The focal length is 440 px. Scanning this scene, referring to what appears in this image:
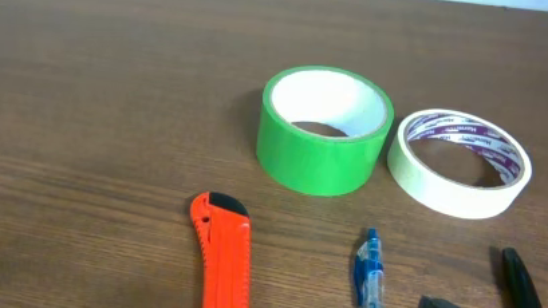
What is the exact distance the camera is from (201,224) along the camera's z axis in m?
0.265

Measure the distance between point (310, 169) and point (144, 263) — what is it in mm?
124

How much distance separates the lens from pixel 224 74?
41.2 centimetres

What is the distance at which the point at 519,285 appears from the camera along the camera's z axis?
271 millimetres

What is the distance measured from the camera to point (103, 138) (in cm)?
32.7

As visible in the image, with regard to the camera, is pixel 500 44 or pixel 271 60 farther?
pixel 500 44

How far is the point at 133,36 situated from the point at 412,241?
333mm

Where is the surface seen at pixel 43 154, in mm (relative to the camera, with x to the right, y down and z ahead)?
(-174, 0, 307)

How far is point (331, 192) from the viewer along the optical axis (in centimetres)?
31.1

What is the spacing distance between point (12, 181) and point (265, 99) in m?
0.187

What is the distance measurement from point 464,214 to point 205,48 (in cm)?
28.0

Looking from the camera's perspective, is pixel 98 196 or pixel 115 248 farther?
pixel 98 196

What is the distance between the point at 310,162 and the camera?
29.4 cm

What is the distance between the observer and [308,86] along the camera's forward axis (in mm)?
342

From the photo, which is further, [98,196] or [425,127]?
[425,127]

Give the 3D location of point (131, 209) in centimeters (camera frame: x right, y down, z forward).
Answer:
(-9.5, 3.7, 28.1)

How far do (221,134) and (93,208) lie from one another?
0.118 metres

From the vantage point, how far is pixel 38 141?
31.5 cm

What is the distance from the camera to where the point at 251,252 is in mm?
271

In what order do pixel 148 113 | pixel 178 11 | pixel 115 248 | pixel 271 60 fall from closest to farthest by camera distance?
pixel 115 248 → pixel 148 113 → pixel 271 60 → pixel 178 11

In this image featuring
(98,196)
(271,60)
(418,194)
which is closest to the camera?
(98,196)

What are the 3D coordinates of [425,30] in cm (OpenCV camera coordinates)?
(16.9, -14.1, 52.3)

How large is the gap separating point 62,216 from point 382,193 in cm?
22.2
